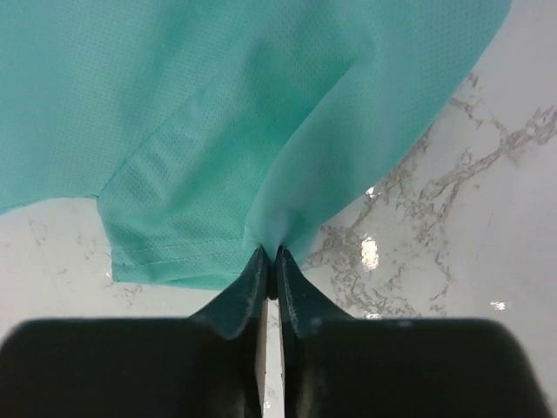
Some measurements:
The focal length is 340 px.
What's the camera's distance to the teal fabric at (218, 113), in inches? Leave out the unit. 5.1
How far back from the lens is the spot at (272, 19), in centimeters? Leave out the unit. 11.9
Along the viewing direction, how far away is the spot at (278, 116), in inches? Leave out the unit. 5.3
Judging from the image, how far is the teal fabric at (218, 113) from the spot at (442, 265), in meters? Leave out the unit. 0.119
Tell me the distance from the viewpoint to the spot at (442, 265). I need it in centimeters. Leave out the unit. 15.5
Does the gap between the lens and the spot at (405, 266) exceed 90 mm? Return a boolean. true
